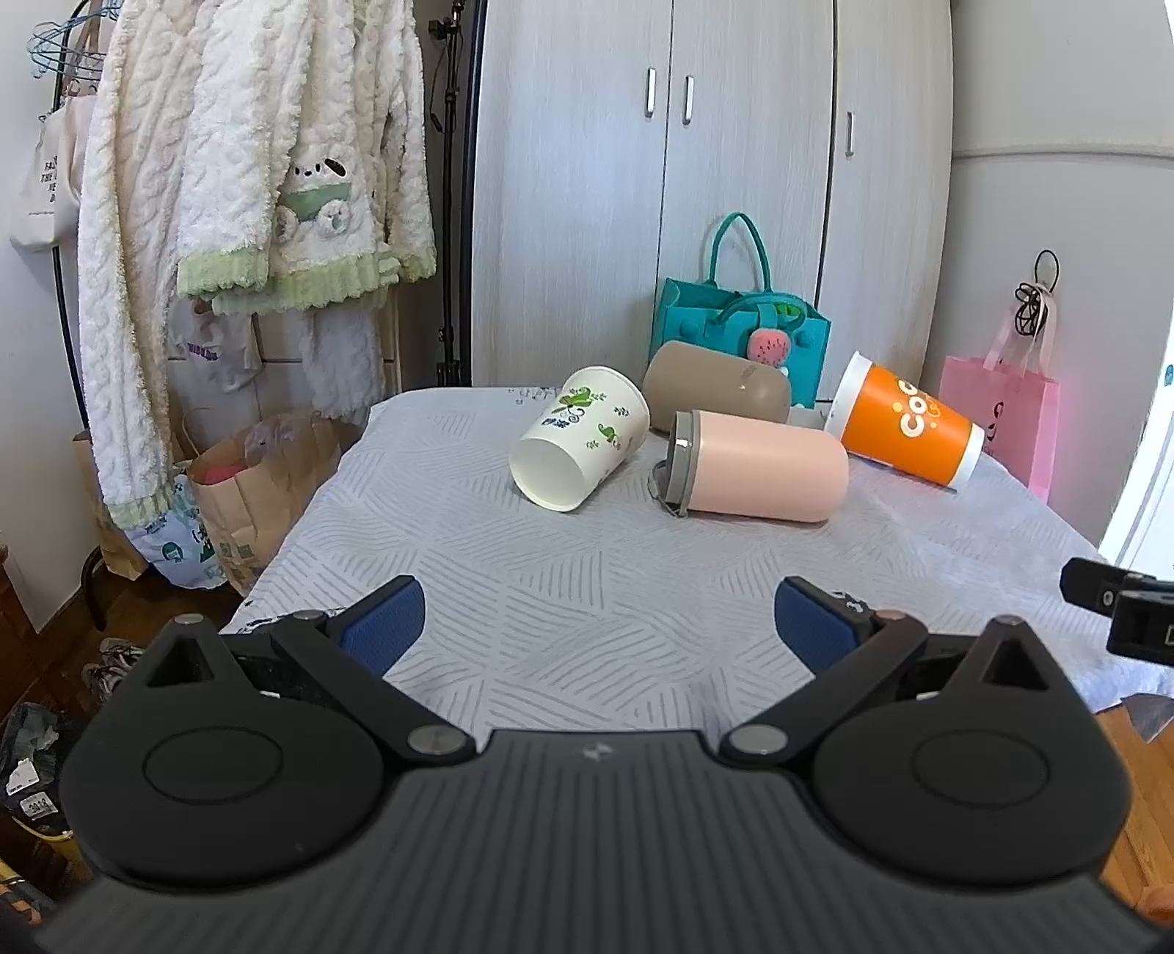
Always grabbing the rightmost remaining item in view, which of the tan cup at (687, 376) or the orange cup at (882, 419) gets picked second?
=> the tan cup
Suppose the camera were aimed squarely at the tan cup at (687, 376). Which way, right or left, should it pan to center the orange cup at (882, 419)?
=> right
